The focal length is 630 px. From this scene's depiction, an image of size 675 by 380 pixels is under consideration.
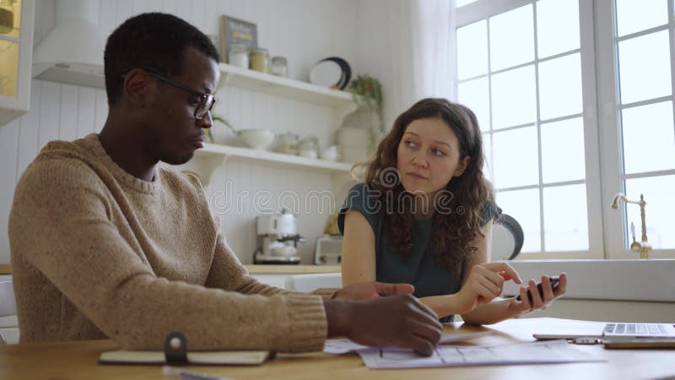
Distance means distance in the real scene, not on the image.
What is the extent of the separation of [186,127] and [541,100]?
8.42 feet

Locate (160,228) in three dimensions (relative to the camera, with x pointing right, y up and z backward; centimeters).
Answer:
(-32, -7, -114)

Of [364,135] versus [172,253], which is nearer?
[172,253]

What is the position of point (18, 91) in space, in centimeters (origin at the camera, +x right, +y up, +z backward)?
(-129, 40, -252)

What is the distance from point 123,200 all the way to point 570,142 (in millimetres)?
2580

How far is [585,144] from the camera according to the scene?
302 centimetres

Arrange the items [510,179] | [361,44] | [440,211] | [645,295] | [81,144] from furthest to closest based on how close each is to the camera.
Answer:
[361,44] > [510,179] > [645,295] > [440,211] > [81,144]

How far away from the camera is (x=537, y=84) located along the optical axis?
3283 millimetres

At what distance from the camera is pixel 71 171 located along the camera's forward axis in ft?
2.95

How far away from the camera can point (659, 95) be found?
2.81m

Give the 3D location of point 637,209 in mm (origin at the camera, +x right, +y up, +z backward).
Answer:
(1356, -90, -2828)

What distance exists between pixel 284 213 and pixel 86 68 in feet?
4.18

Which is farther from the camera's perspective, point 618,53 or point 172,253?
point 618,53

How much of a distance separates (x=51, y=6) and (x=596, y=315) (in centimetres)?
273

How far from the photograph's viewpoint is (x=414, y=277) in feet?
5.50

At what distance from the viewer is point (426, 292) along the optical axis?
1.67 m

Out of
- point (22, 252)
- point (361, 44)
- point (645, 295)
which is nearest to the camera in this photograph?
point (22, 252)

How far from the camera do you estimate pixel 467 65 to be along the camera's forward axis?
3695 millimetres

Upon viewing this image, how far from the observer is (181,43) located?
1.09m

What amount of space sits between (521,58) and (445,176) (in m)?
1.90

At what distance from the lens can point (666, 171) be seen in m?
2.75

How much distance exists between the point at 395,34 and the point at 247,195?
4.18ft

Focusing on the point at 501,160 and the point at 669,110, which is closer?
the point at 669,110
